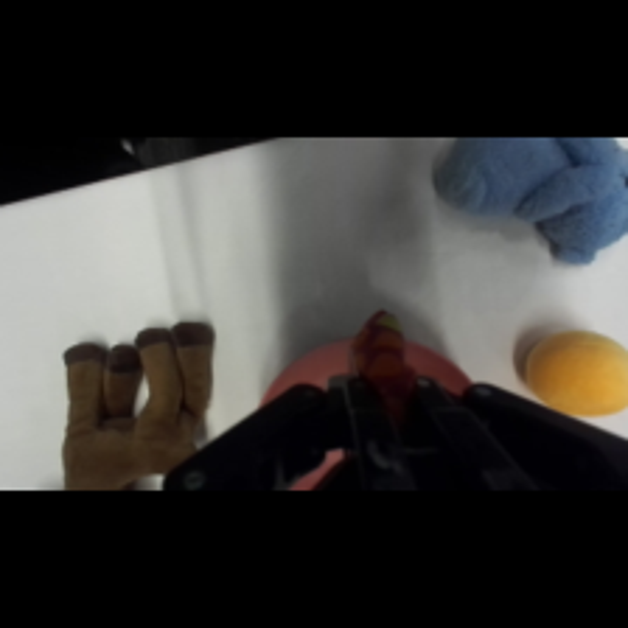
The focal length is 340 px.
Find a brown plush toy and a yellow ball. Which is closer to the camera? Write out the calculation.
Brown plush toy: pixel (105, 447), depth ≈ 26.2 cm
Yellow ball: pixel (578, 374), depth ≈ 23.4 cm
Comparison: 23.4 < 26.2
Closer to the camera: yellow ball
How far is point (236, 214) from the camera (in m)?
0.292
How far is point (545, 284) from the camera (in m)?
0.284
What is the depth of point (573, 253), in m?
0.265
